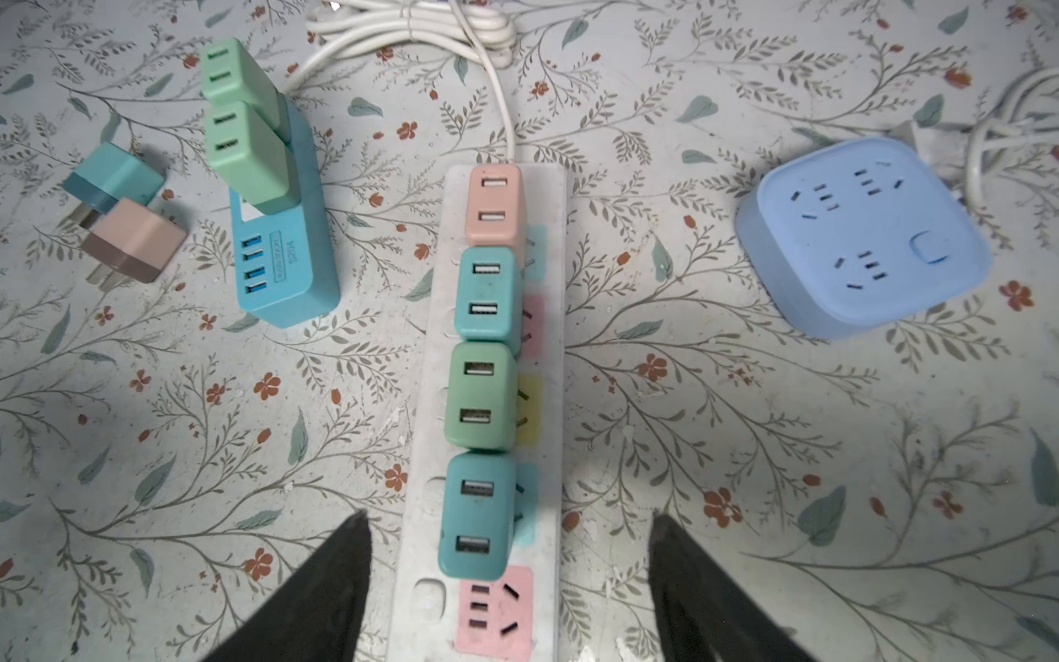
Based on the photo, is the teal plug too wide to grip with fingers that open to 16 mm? yes
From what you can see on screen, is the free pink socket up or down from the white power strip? down
